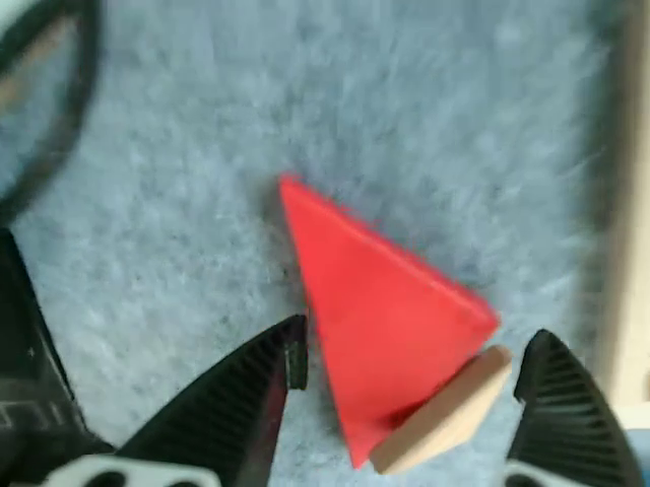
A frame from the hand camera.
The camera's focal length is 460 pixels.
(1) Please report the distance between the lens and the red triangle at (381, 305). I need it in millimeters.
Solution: 117 millimeters
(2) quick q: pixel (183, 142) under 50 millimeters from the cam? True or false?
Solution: False
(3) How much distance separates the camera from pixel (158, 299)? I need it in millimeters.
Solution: 129 millimeters
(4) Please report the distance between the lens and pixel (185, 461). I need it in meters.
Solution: 0.077 meters
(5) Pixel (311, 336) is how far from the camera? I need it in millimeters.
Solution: 133 millimeters
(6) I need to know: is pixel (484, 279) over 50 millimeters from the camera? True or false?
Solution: True
